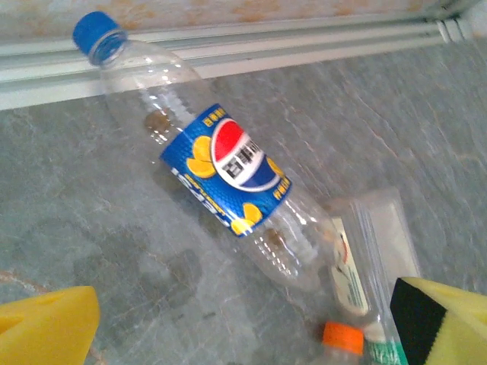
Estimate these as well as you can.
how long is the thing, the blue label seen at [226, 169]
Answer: In real life, the blue label seen at [226, 169] is about 0.075 m long.
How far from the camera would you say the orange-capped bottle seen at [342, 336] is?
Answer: The orange-capped bottle seen at [342, 336] has a depth from the camera of 0.230 m.
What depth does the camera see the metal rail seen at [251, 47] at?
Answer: From where the picture was taken, the metal rail seen at [251, 47] is about 0.301 m away.
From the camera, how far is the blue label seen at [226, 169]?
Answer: The z-distance from the camera to the blue label seen at [226, 169] is 0.187 m.
